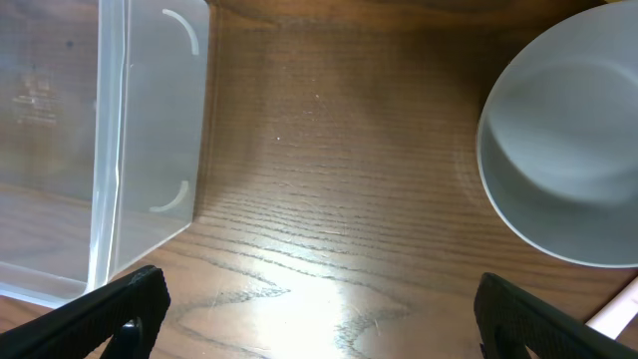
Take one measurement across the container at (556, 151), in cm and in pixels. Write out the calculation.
Physical size ≈ 11.1 cm
Edge pixels: (557, 25), (557, 256)
Size in pixels = 256 − 25 = 231 px
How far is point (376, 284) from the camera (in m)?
0.22
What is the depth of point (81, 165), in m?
0.25
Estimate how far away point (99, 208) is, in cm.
15.3
